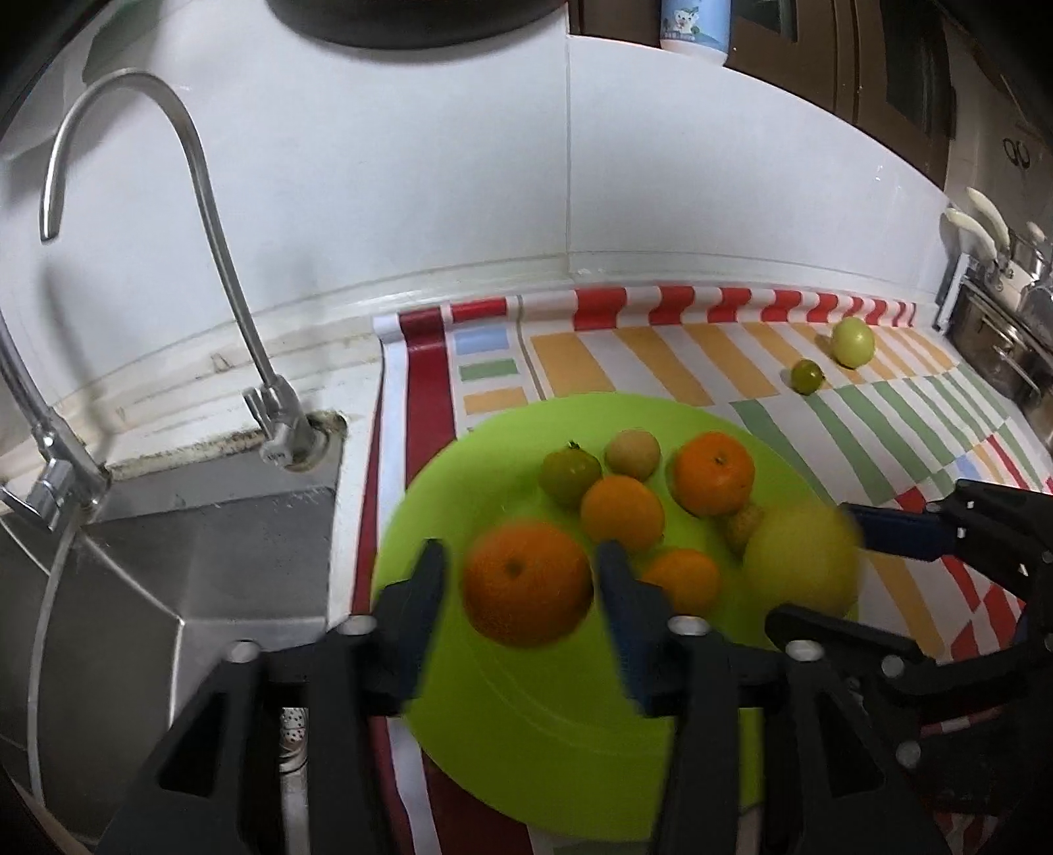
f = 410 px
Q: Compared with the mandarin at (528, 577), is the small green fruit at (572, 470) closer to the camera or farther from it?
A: farther
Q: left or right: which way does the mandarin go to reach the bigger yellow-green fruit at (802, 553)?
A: right
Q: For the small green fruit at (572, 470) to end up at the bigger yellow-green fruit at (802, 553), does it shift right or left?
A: right
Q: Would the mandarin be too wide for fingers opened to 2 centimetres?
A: yes
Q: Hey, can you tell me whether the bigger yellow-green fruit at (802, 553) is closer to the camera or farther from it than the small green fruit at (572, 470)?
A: closer
